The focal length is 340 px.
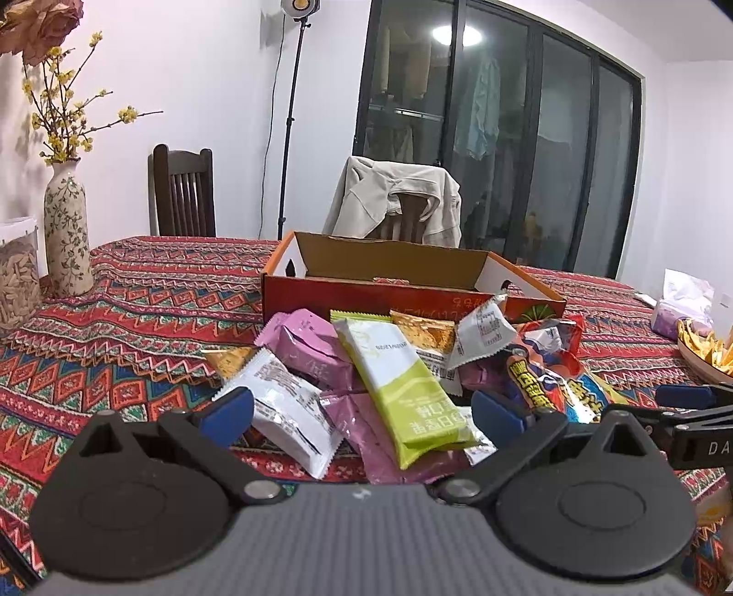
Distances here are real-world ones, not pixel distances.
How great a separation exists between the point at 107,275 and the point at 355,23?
2.025 meters

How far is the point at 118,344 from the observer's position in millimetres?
266

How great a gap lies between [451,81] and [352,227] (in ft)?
4.467

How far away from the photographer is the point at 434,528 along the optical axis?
0.049m

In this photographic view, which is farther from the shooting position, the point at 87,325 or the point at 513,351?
the point at 87,325

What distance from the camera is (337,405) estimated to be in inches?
8.70

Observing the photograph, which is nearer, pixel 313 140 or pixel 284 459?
pixel 284 459

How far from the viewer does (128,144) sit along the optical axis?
23.29 inches

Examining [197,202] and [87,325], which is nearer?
[87,325]

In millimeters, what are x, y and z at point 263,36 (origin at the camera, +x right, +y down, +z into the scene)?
(-546, -1474, 1388)

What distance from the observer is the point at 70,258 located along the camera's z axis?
13.27 inches

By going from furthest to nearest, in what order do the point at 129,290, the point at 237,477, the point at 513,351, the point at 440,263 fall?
1. the point at 440,263
2. the point at 129,290
3. the point at 513,351
4. the point at 237,477

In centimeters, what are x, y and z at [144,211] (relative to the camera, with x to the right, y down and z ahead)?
(-56.8, -24.5, 73.2)

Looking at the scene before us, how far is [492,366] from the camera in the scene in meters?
0.265

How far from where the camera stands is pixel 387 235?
1426mm

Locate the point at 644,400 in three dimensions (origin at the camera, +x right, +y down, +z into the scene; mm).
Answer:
(318, 106, 278)

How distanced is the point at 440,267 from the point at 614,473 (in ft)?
1.670

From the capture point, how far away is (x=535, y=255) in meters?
2.362

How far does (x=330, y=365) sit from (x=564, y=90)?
2.734 meters

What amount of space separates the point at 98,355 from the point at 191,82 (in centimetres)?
99.0

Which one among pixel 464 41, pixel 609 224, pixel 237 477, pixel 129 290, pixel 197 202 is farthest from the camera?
pixel 609 224

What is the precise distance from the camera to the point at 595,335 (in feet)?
1.437

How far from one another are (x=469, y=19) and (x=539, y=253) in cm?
181.7
